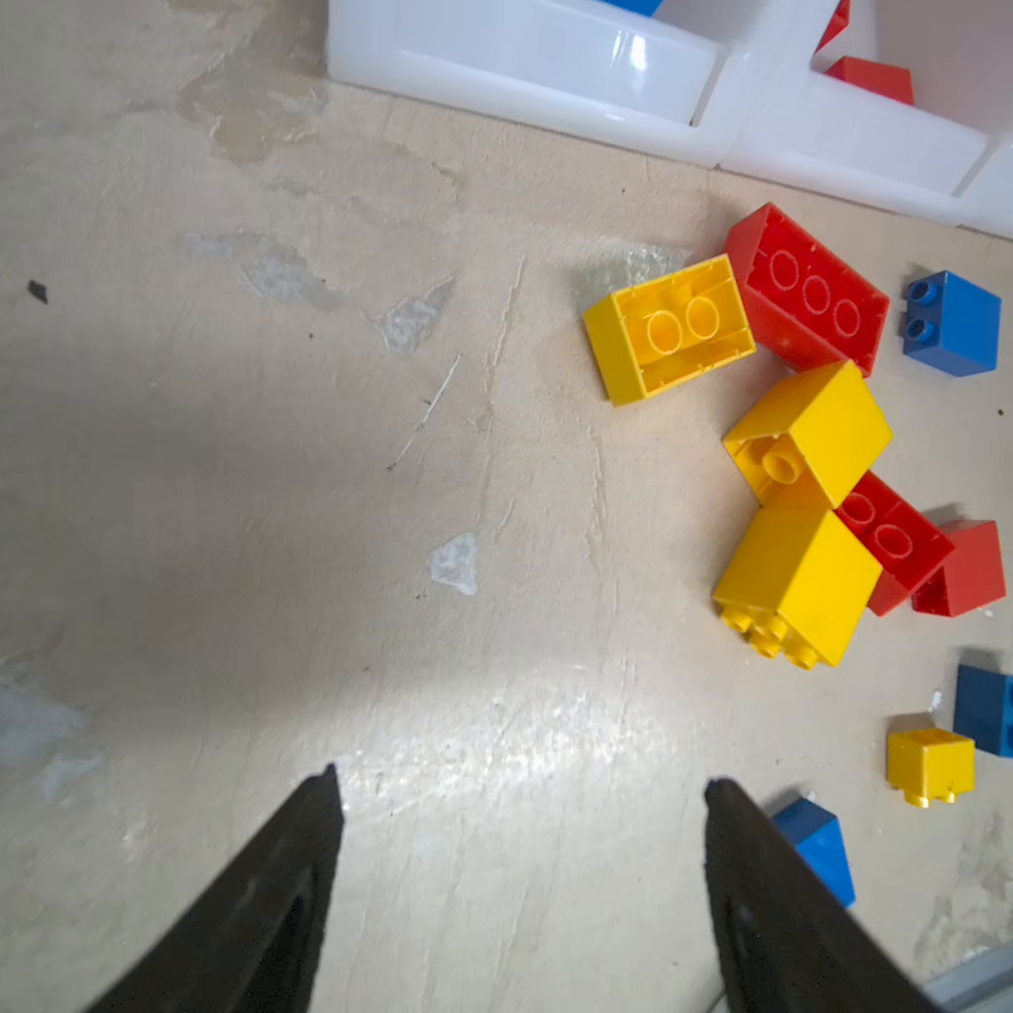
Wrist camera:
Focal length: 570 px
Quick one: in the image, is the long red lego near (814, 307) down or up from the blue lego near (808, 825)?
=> up
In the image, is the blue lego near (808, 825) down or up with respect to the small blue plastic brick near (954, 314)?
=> down
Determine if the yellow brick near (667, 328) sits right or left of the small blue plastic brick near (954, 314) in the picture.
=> left
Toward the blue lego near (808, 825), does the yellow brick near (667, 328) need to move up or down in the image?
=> down
